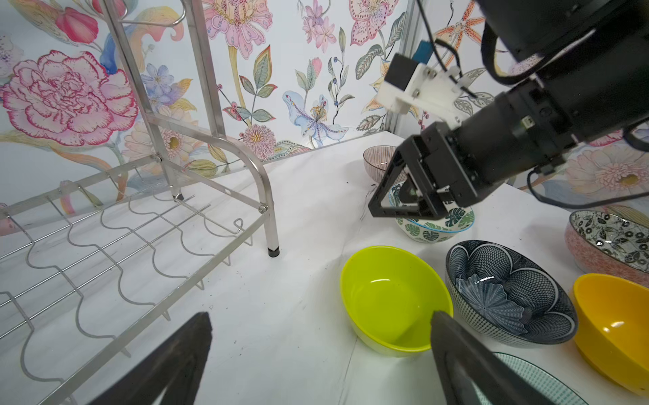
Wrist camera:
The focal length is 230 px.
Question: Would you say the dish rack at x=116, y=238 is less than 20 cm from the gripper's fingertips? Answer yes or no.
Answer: No.

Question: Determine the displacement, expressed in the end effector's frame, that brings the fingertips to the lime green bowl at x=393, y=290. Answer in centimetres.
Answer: 9 right, 14 down and 14 forward

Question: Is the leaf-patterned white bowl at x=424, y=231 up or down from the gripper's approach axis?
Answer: down

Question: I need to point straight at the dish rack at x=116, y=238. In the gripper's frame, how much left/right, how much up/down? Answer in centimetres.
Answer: 31 left and 12 down

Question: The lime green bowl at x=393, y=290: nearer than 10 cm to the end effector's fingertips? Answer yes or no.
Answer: No.

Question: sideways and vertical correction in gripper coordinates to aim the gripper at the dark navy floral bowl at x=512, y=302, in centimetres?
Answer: 23 right and 14 down

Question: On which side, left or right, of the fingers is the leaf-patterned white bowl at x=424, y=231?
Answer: right

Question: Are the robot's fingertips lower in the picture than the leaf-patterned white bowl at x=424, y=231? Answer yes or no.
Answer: Yes.

